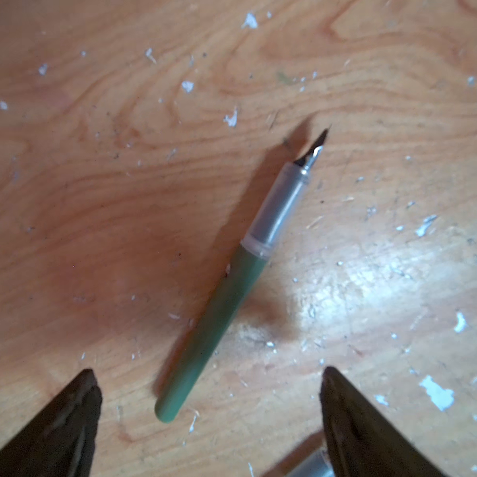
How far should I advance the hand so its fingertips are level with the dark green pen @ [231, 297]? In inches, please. 0.7 inches along the approach axis.
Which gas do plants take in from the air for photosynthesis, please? Carbon dioxide
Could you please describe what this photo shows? A fountain pen without its cap lies diagonally on a worn wooden surface scattered with pale flecks. Two dark gripper fingers reach in from the bottom corners, and part of another shiny object shows at the bottom edge.
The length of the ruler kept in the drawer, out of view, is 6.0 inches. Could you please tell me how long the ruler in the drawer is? 6.0 inches
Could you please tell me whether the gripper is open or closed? The gripper is open.
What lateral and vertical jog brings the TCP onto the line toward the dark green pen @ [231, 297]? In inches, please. I'd say 0.4 inches to the right and 0.9 inches up.
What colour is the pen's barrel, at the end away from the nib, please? Dark green
